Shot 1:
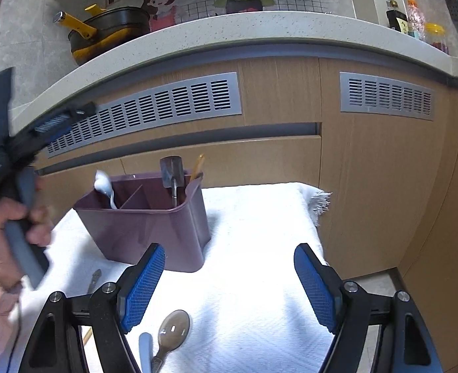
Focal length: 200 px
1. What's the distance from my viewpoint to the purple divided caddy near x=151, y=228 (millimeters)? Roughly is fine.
213 mm
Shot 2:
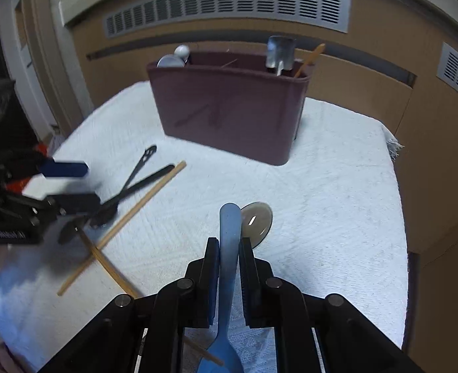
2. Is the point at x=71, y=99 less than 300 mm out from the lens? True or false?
False
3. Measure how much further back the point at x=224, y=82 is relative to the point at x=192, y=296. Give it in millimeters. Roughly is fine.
105 mm
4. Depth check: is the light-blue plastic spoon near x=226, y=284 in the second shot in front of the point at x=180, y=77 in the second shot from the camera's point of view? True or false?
True
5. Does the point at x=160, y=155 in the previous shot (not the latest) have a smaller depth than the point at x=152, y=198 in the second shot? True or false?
False
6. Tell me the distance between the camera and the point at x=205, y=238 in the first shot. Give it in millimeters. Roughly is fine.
281 mm
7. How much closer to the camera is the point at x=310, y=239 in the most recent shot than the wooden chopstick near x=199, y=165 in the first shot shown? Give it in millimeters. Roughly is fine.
75 mm
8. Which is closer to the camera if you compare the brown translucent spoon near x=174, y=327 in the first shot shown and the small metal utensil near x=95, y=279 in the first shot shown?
The brown translucent spoon
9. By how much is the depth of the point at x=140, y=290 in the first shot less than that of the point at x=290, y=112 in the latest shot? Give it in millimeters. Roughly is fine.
97 mm
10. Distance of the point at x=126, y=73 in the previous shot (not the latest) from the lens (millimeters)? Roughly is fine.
323 mm
